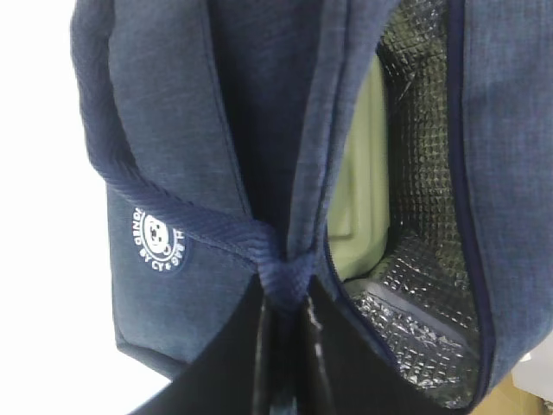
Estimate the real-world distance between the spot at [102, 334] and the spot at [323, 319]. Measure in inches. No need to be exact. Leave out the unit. 8
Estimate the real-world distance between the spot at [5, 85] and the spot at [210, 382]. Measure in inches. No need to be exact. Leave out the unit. 9
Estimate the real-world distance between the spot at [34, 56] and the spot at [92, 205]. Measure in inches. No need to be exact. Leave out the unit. 3
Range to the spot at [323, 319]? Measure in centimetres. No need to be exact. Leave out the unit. 9
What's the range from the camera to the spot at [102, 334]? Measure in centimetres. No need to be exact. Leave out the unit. 24
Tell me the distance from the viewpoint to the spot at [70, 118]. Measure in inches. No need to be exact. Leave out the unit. 9
